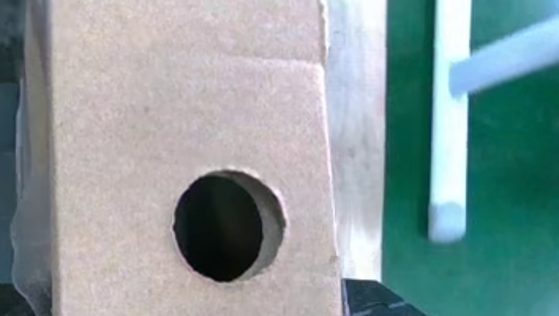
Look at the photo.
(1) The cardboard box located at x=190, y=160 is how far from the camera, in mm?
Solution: Looks like 117mm.
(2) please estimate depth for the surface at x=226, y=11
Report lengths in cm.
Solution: The surface at x=226, y=11 sits about 12.5cm away.
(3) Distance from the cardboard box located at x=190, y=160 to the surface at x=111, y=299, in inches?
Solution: Best guess: 1.1in.
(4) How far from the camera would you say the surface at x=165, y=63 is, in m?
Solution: Around 0.119m.
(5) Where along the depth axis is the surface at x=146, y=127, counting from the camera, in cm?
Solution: Roughly 11.5cm from the viewpoint.
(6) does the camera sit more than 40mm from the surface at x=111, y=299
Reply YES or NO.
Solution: YES
